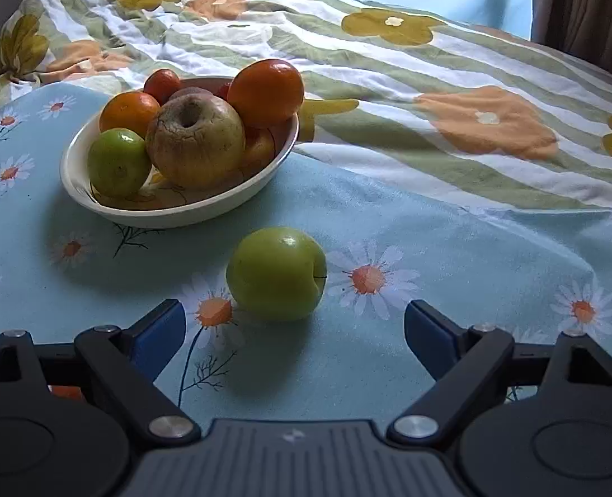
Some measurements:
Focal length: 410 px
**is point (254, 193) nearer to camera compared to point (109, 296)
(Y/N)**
N

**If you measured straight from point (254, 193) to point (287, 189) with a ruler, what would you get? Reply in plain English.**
Measured in 3D, the distance from point (254, 193) to point (287, 189) is 3.5 centimeters.

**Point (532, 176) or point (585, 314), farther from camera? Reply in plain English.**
Checking point (532, 176) against point (585, 314), the farther from the camera turns out to be point (532, 176).

